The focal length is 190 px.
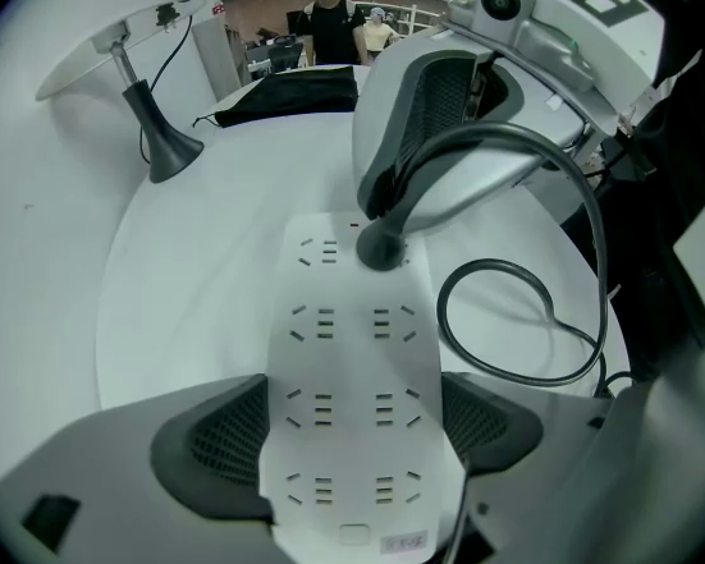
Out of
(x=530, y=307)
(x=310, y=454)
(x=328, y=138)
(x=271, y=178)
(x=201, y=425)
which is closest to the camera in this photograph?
(x=201, y=425)

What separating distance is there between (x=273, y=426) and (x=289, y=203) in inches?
6.56

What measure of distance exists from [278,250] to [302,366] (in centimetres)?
9.3

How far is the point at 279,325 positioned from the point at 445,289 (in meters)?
0.098

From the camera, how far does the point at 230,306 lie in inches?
4.99

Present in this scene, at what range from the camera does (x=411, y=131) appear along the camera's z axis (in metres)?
0.062

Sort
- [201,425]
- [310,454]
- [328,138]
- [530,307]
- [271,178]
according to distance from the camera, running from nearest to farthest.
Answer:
[201,425], [310,454], [530,307], [271,178], [328,138]

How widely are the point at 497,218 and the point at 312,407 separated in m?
0.225

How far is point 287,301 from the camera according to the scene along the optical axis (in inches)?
3.93

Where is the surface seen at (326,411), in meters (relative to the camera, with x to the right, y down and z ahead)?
(-0.012, 0.061, 0.080)

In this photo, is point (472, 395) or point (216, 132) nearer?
point (472, 395)

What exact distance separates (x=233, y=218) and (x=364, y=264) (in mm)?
135

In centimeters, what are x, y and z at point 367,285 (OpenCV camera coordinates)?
(0.8, 0.2, 10.1)

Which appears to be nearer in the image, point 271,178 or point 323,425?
point 323,425

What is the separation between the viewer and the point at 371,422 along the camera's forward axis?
0.258ft

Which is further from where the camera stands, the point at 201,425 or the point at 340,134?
the point at 340,134

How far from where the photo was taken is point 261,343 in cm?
11.7

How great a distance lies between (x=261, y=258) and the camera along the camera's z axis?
0.142 metres

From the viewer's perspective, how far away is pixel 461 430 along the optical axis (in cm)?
6.3

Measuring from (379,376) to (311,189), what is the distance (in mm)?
166

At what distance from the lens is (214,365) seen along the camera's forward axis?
11.0cm

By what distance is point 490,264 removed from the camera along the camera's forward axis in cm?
9.0

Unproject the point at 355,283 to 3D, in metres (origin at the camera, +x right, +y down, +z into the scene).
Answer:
(0.001, 0.001, 0.102)
